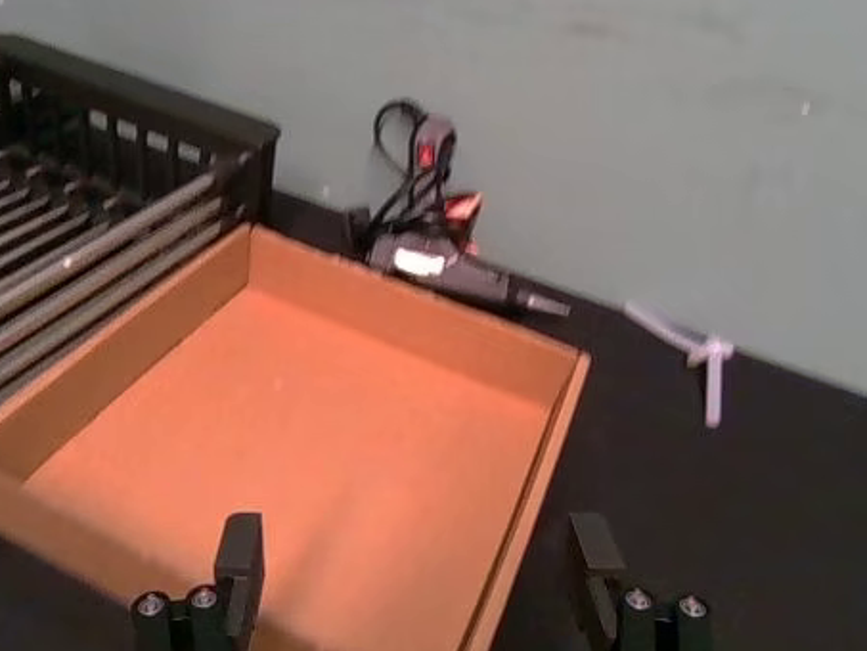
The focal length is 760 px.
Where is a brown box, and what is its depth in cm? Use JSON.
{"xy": [284, 383], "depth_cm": 38.0}
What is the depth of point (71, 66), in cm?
45.2
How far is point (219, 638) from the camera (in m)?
0.149
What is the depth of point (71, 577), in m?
0.280
